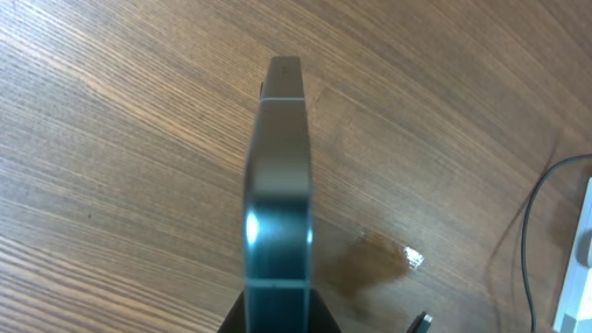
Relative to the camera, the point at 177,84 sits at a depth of 11 inches.
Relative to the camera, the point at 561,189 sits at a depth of 18 inches.
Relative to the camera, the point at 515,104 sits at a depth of 16 inches.
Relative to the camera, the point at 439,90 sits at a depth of 15 inches.
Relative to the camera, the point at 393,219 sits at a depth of 15 inches.
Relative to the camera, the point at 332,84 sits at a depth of 13 inches.
